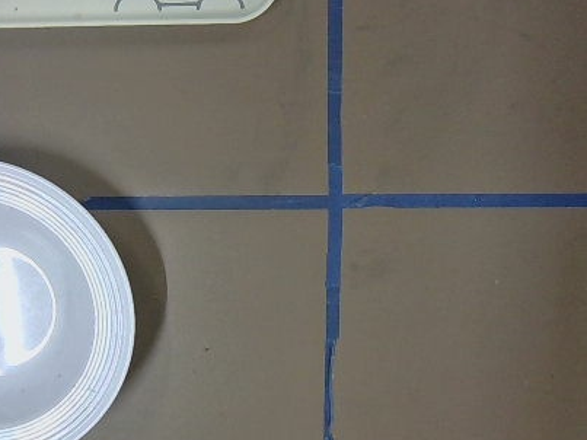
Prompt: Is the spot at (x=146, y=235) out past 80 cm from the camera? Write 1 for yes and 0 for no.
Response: 0

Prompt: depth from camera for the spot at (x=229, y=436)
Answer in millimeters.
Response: 509 mm

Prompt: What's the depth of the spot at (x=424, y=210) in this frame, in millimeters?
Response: 483 mm

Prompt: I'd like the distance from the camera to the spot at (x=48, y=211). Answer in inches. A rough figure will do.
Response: 18 in

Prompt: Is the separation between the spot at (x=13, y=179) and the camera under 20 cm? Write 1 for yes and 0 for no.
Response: 0

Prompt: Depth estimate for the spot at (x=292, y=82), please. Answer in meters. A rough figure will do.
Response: 0.47 m

